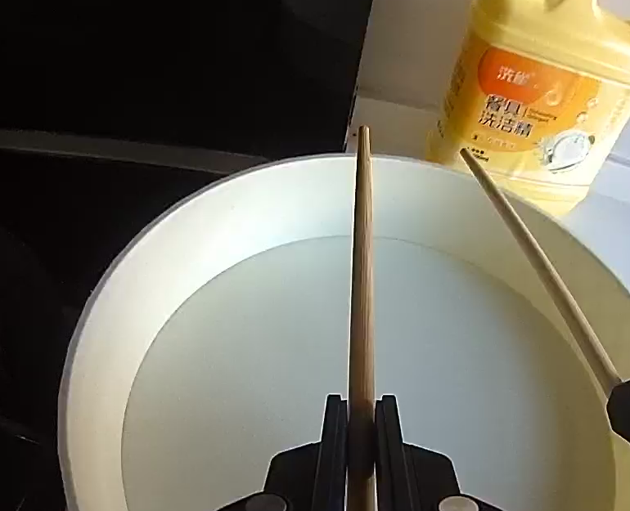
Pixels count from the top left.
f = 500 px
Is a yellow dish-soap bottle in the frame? Yes
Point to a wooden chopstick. x=360, y=276
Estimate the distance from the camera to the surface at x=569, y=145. 323 mm
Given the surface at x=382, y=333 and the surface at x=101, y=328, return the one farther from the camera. The surface at x=382, y=333
